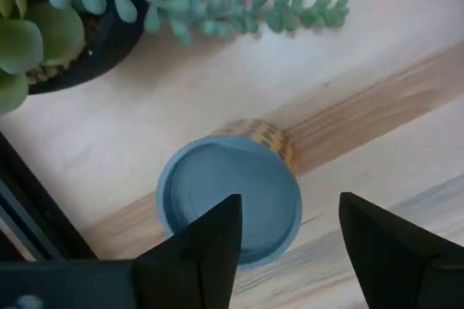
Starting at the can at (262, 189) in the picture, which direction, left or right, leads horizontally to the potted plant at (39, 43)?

left

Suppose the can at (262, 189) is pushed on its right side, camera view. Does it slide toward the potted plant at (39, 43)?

yes

